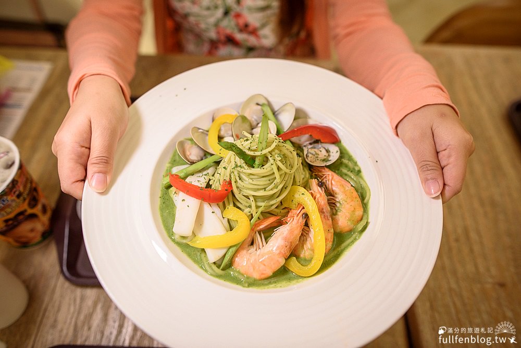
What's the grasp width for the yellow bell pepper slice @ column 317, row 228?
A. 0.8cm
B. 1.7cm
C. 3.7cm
C
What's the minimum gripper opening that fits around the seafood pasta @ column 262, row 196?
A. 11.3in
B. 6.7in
B
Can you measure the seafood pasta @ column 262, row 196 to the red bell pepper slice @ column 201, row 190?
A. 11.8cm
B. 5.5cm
B
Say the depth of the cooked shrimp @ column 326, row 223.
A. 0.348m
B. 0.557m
A
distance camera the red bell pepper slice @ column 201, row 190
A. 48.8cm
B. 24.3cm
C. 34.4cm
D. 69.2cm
C
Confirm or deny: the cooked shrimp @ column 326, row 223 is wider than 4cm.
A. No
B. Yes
A
